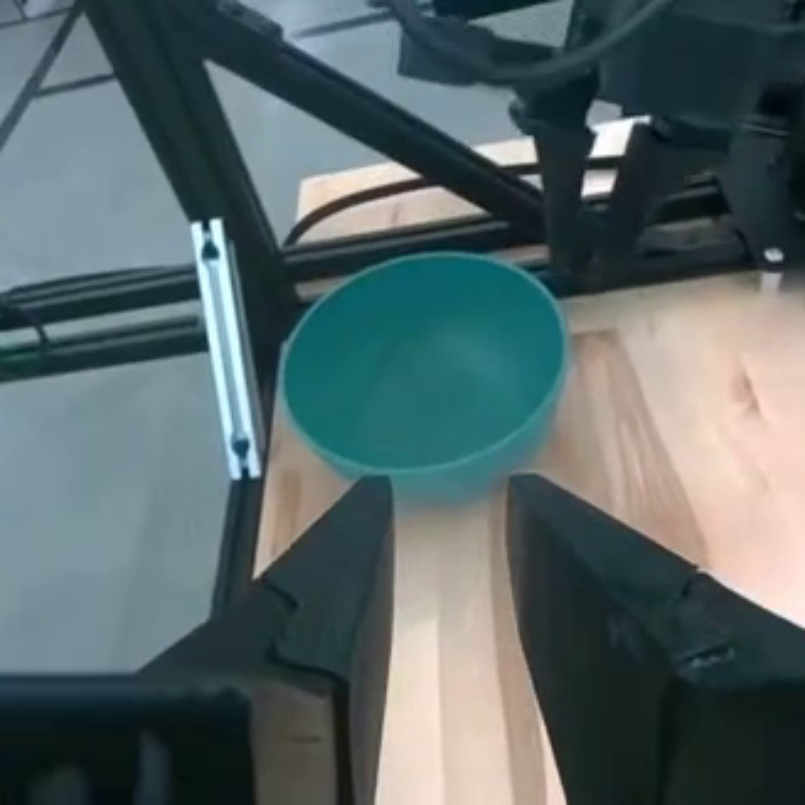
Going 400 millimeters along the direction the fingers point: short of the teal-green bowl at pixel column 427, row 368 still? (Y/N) N
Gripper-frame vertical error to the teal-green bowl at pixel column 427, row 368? down: 111 millimeters
